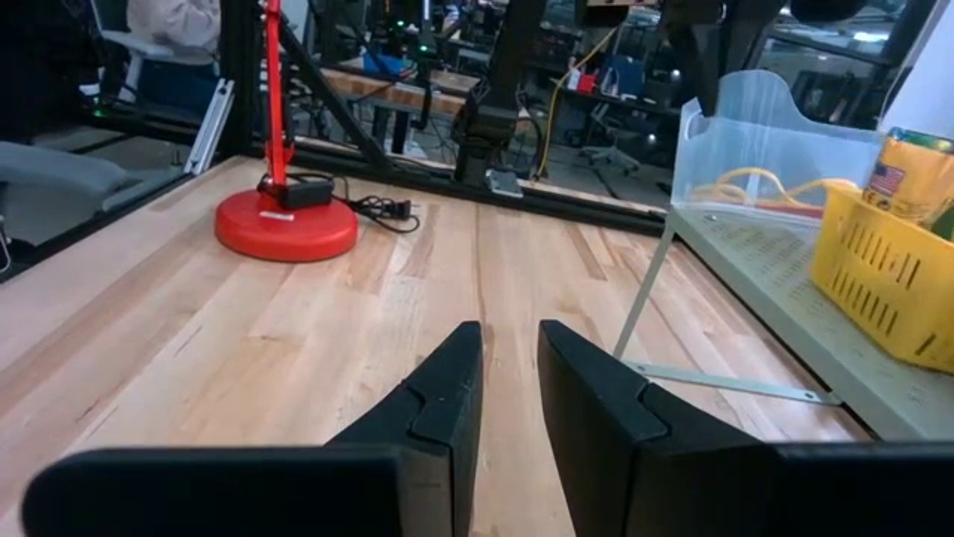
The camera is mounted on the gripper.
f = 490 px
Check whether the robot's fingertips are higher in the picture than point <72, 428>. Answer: yes
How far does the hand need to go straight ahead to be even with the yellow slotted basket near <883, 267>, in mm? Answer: 127 millimeters
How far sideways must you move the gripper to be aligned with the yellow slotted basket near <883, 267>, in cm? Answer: right 19.1 centimeters
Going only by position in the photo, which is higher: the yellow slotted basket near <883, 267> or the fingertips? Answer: the yellow slotted basket near <883, 267>
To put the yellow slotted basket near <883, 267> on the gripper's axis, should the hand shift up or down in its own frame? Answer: down
